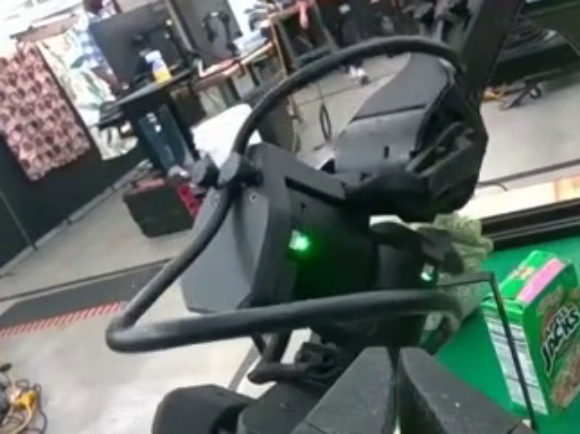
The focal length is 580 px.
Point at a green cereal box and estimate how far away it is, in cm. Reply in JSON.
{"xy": [541, 293], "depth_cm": 44.1}
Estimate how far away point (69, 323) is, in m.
3.531
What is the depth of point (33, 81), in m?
5.339
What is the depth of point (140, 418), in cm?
234.9
